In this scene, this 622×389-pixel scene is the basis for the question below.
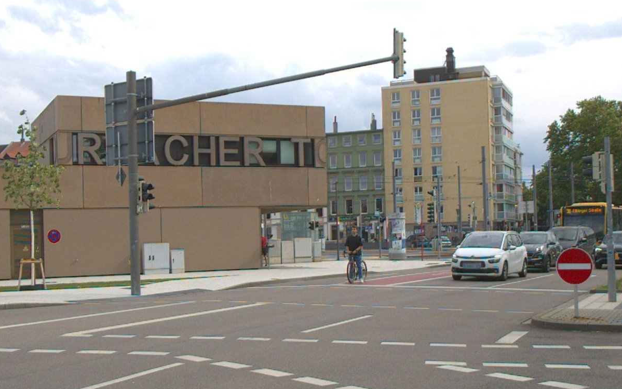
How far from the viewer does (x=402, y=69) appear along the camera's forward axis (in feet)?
69.7

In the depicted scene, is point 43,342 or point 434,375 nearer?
point 434,375

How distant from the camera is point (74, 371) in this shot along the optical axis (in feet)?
30.2

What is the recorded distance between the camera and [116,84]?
82.6 feet

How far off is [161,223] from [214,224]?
2544 mm

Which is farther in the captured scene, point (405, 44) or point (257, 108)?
point (257, 108)

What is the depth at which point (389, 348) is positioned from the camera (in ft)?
36.8

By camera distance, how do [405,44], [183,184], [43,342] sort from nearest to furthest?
[43,342]
[405,44]
[183,184]

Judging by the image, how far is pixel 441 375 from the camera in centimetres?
904

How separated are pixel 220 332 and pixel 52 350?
2.94 meters

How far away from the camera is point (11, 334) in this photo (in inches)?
513

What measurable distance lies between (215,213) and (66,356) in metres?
28.4

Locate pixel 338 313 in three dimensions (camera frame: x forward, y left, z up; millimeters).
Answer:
(16215, -536, -2209)

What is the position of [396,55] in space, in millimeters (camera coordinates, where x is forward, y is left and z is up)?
(21139, -2119, 3294)

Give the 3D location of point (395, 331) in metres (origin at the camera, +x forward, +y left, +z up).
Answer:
(13.21, -1.33, -2.06)

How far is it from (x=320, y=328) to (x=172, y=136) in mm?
25858

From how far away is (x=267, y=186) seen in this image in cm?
4001

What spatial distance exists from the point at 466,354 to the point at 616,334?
316cm

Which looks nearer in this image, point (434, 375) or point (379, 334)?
point (434, 375)

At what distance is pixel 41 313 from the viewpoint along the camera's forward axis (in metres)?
17.4

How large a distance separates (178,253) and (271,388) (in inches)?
1167

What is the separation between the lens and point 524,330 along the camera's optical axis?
13.3 meters

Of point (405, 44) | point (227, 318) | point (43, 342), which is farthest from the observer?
point (405, 44)
